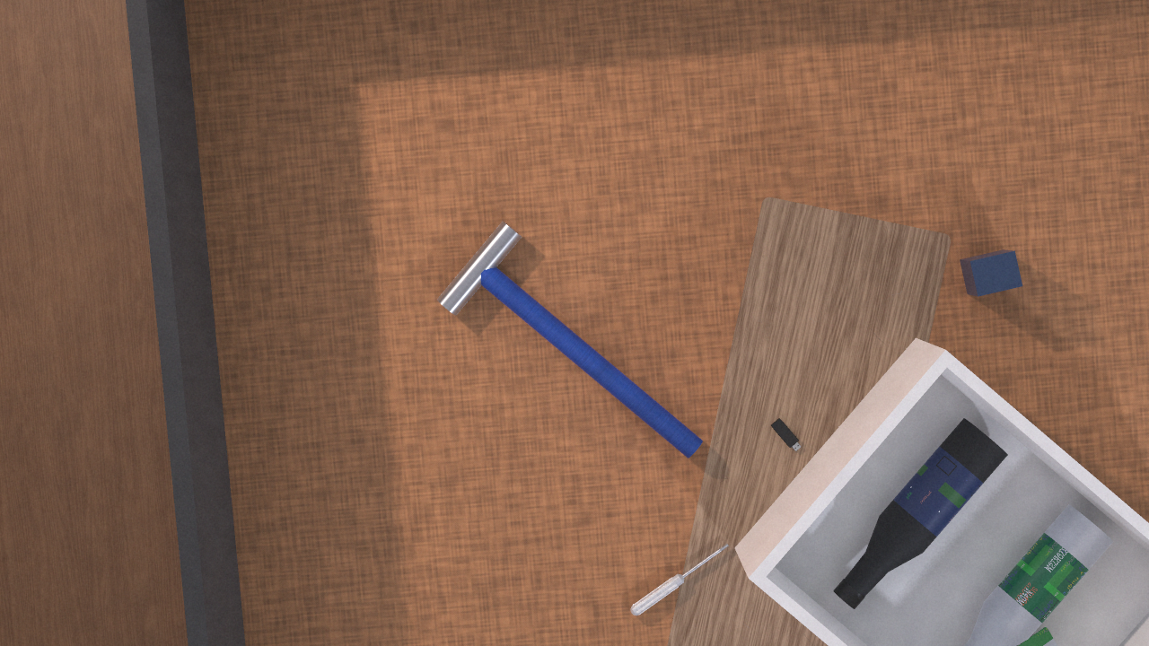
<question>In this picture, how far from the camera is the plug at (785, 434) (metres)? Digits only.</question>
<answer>2.07</answer>
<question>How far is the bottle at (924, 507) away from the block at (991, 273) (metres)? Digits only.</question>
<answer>0.26</answer>
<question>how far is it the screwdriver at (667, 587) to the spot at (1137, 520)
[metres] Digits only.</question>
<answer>0.50</answer>
